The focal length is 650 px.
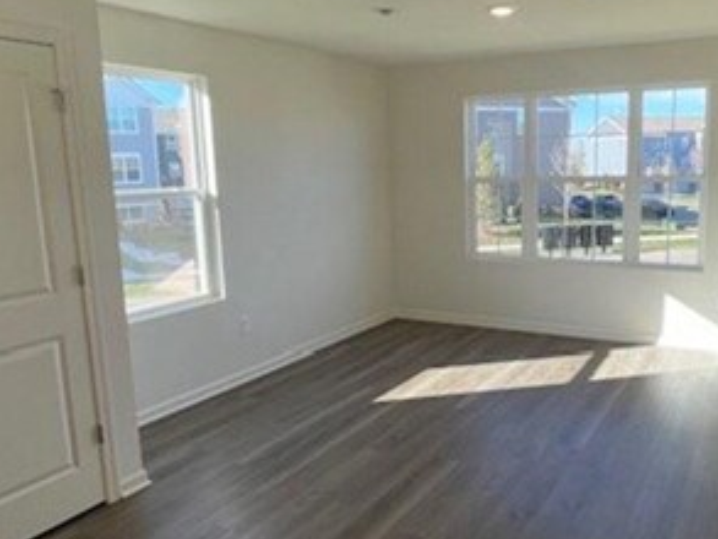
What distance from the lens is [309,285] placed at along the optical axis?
17.4 ft

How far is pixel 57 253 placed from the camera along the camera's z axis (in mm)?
2962

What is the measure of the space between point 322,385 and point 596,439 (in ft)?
6.29

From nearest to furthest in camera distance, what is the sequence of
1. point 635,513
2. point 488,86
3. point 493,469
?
1. point 635,513
2. point 493,469
3. point 488,86

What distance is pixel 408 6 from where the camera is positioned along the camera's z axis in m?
3.56

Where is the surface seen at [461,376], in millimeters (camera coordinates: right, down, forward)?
(754, 754, 4574)

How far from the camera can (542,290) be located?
18.0 feet

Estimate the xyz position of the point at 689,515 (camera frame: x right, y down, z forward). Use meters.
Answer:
(1.43, 1.06, 2.62)

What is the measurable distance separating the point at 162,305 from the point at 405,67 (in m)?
3.02

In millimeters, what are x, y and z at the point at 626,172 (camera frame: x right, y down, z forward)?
(2140, -773, 4895)

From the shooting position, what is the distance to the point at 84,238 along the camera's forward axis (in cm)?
304

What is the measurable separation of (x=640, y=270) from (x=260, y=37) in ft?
10.9

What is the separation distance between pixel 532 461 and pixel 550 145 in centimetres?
298

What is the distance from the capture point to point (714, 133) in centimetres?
439

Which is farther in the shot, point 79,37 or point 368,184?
point 368,184

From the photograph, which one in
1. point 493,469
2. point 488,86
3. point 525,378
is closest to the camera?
point 493,469

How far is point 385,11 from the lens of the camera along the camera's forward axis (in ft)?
12.1

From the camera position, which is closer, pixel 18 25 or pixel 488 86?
pixel 18 25

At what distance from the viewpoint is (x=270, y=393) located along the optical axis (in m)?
4.49

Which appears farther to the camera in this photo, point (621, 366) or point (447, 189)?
point (447, 189)

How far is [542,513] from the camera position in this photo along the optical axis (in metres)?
2.78

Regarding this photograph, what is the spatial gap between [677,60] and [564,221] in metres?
1.55

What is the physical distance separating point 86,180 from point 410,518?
202 cm
